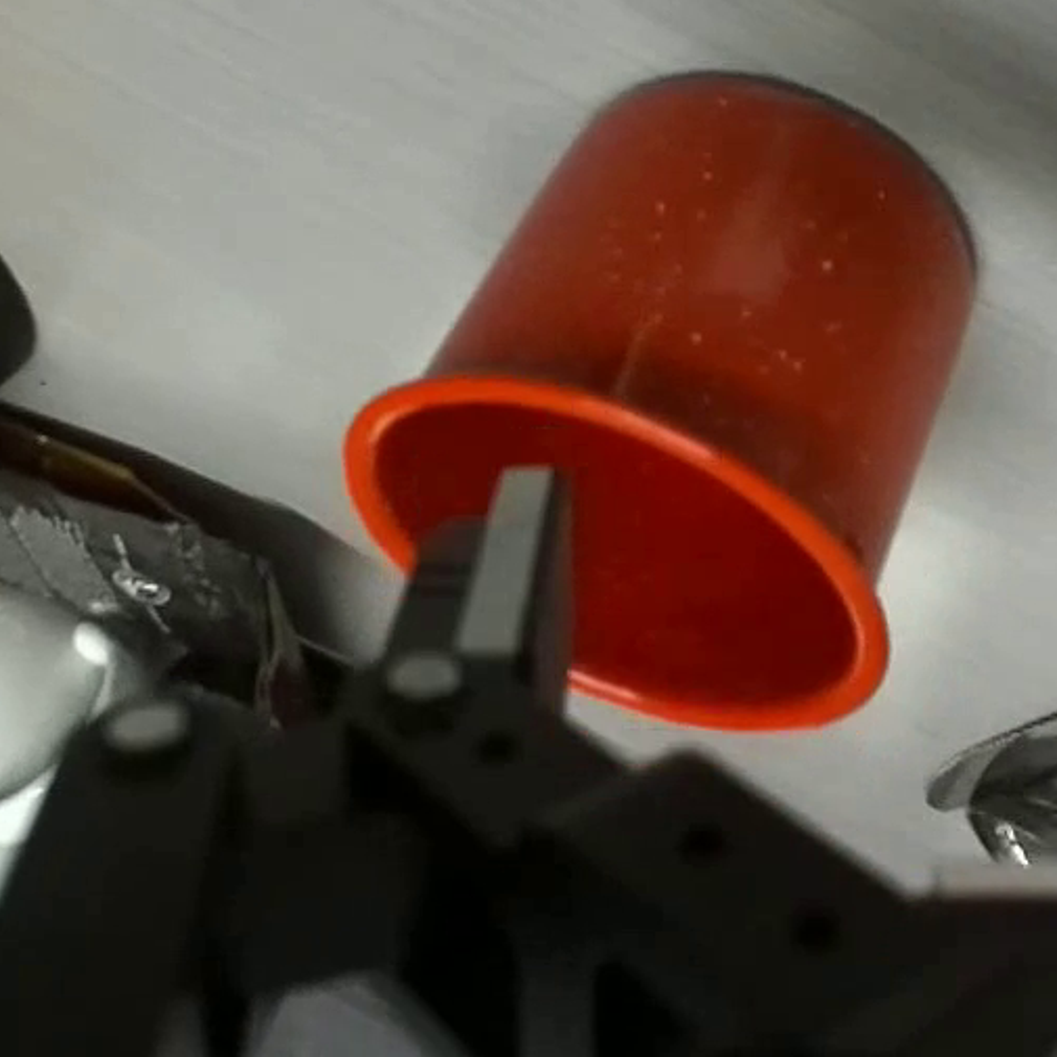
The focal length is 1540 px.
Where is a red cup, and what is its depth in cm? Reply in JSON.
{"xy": [702, 342], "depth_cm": 21.7}
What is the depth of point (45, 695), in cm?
49.7
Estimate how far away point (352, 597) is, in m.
0.48
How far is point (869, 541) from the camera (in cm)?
22.4
